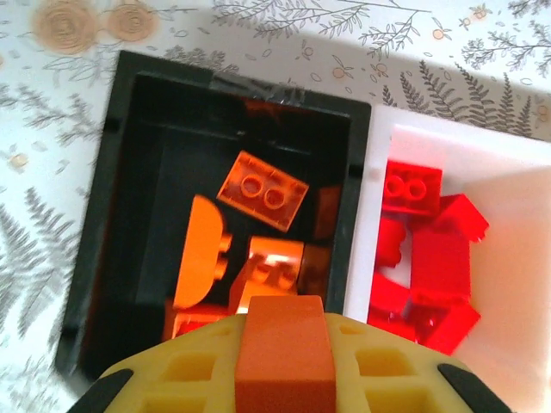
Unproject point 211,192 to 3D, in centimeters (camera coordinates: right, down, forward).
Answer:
(-4.5, -1.0, 22.4)

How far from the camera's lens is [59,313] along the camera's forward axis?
209 millimetres

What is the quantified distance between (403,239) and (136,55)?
18.9 cm

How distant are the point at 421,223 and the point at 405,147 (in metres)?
0.060

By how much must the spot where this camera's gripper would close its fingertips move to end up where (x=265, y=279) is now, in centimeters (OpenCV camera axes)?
(-0.9, 0.6, 9.5)

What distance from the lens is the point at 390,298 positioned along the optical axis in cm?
20.4

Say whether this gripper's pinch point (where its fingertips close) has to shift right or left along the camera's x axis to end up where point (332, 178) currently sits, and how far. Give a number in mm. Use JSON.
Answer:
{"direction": "right", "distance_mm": 27}

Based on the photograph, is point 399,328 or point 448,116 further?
point 448,116

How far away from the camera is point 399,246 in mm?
238

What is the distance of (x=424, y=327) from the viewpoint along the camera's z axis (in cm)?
21.2

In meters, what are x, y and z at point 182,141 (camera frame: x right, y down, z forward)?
(-0.064, -0.044, 0.223)

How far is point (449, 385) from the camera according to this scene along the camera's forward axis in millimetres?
57

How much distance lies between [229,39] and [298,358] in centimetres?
22.9

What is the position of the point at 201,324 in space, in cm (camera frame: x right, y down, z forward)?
(-4.3, 6.6, 18.7)

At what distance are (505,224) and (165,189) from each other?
0.216m

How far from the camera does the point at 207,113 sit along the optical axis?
0.185 meters

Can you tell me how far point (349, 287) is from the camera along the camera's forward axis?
155 mm

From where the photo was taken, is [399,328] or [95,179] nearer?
[95,179]

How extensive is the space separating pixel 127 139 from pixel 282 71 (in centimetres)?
13.2

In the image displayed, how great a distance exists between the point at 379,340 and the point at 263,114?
0.432 ft

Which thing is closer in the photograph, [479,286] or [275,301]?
[275,301]

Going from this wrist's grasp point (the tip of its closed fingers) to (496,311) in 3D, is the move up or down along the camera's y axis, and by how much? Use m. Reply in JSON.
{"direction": "down", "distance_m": 0.029}

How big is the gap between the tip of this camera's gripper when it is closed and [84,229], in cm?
10.0

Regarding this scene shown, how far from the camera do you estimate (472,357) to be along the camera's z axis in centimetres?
21.5

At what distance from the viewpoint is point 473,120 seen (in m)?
0.259

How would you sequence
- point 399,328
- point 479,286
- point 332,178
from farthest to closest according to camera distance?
point 479,286
point 399,328
point 332,178

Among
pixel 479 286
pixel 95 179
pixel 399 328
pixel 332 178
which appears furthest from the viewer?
pixel 479 286
